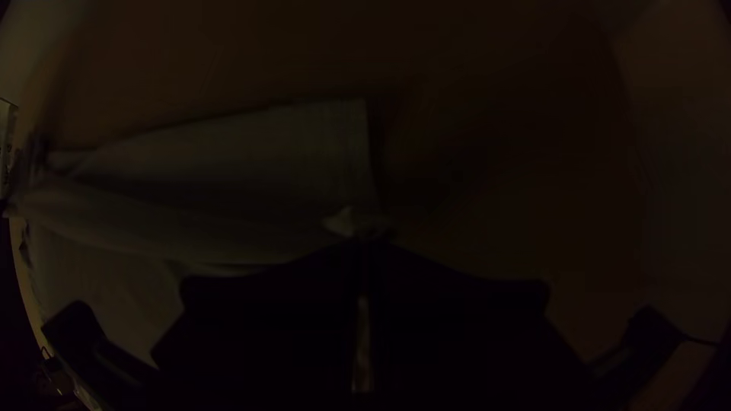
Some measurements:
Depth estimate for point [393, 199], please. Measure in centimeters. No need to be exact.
15 centimeters.
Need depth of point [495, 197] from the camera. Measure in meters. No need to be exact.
0.15 meters.
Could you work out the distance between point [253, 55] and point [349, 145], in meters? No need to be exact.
0.10 meters.
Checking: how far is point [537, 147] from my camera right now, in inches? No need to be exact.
6 inches.
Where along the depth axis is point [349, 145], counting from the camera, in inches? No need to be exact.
5 inches.
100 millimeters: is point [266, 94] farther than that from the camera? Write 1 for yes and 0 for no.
1
